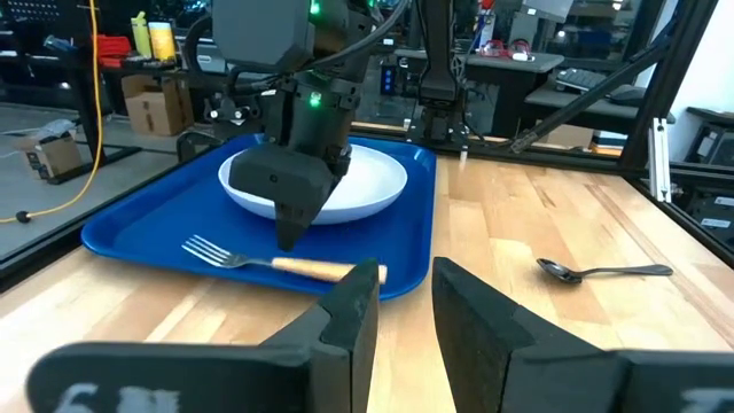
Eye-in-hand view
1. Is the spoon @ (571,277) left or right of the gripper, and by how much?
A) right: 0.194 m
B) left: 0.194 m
A)
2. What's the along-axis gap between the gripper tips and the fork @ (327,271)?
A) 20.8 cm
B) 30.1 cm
A)
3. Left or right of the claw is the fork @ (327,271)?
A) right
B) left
B)
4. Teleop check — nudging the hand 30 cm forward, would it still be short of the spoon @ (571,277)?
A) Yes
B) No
B)
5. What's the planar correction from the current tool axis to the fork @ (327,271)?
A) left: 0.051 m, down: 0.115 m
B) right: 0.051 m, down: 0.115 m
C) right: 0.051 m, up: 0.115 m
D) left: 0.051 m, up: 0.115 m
A)
